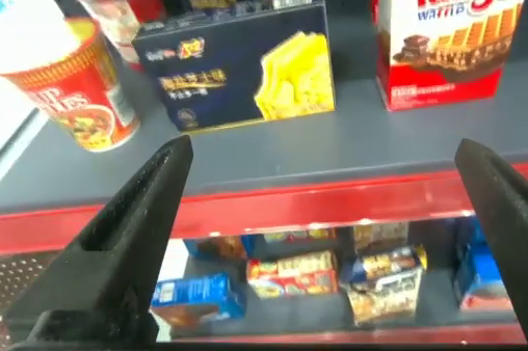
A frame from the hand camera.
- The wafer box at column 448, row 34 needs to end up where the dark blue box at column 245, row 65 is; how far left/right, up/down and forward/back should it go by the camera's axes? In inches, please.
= 6.4 to the left, 0.7 down and 1.1 forward
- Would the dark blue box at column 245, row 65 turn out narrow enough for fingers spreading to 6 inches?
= yep
